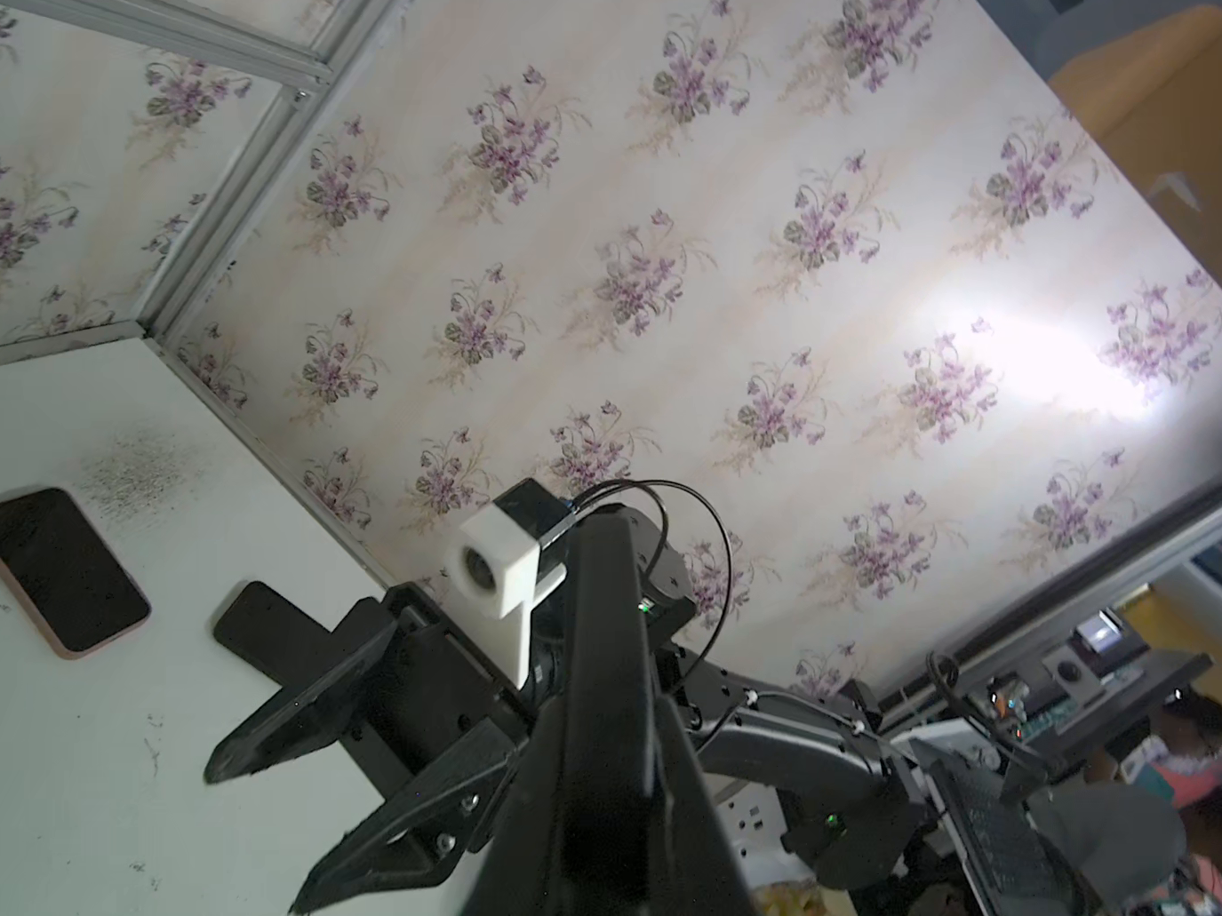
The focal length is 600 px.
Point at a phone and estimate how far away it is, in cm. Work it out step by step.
Position in the image: (84, 602)
Edge pixels: (11, 500), (111, 640)
Size in pixels = √((111 − 11)² + (640 − 500)²) = 172 px
True size ≈ 14.8 cm
Depth = focal length × true size ÷ size in pixels = 600 × 14.8 ÷ 172 = 51.6 cm
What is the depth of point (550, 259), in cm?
75.1
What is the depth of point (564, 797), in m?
0.068
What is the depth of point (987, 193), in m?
0.663
